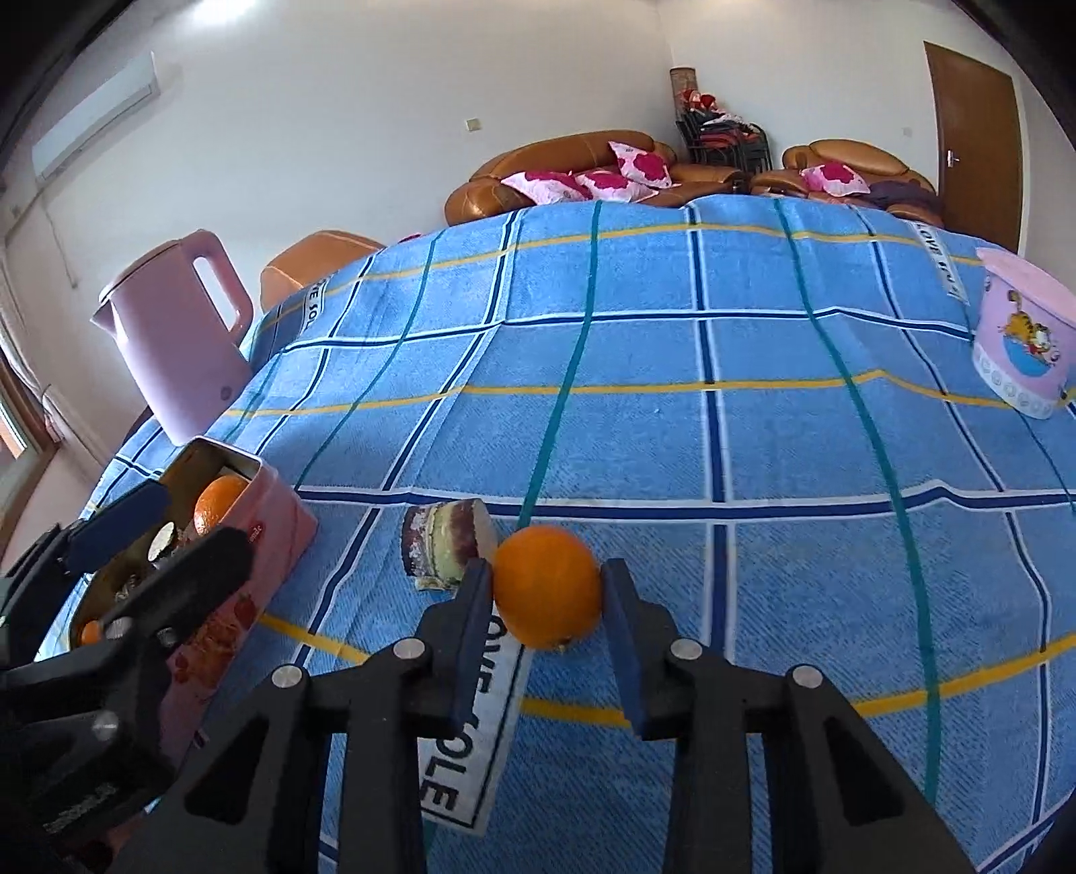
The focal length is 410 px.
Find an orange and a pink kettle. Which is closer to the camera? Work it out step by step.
Orange: pixel (547, 583), depth ≈ 11.2 cm
Pink kettle: pixel (203, 356), depth ≈ 32.6 cm
Depths: 11.2 < 32.6
Closer to the camera: orange
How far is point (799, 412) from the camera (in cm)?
16.9
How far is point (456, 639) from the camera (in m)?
0.08
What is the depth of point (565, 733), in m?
0.11
